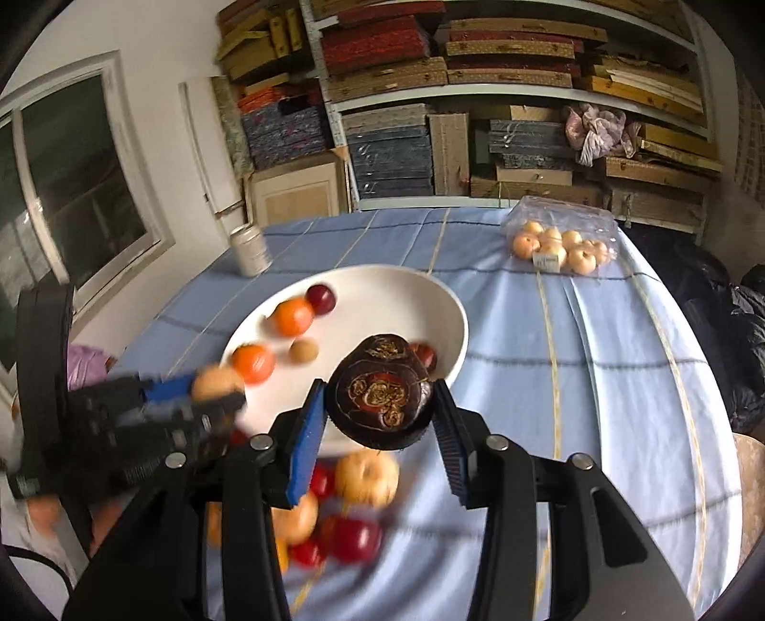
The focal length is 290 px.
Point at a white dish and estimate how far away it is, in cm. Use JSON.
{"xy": [378, 298], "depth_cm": 36.5}
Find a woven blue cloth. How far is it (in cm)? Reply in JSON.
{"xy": [601, 378], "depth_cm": 21.7}
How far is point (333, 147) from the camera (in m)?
1.318
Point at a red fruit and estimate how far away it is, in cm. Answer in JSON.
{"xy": [320, 296], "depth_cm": 34.8}
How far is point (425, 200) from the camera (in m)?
1.322
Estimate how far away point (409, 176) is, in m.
1.275
